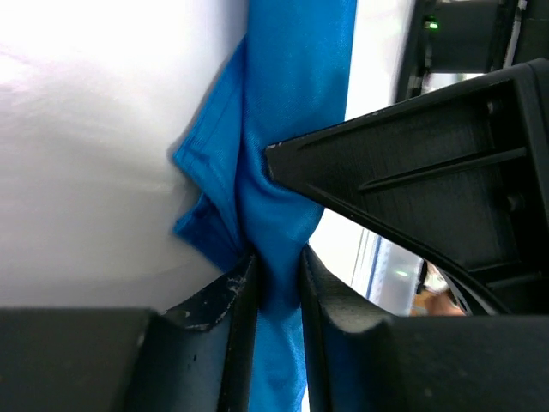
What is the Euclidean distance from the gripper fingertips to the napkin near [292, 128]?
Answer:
about 5.4 cm
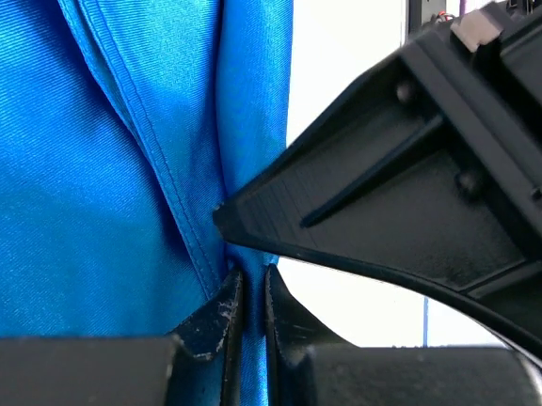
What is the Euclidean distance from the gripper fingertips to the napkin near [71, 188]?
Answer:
about 7.2 cm
